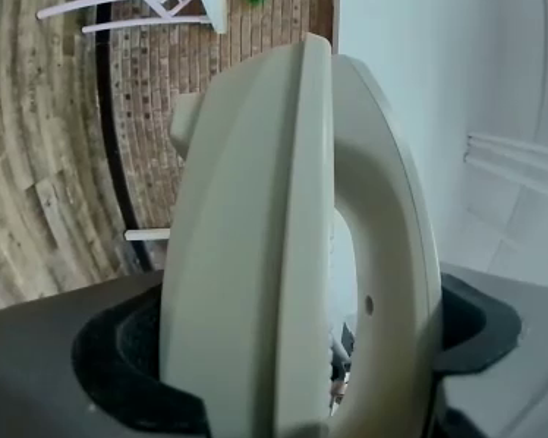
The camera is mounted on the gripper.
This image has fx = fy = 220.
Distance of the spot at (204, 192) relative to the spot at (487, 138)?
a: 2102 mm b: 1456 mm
a
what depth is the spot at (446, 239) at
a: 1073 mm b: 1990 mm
b
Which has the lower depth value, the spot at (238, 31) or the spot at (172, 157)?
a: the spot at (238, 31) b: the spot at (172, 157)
a
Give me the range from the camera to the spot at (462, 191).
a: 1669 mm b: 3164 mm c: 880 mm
a
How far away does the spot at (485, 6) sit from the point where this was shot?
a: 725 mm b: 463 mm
a
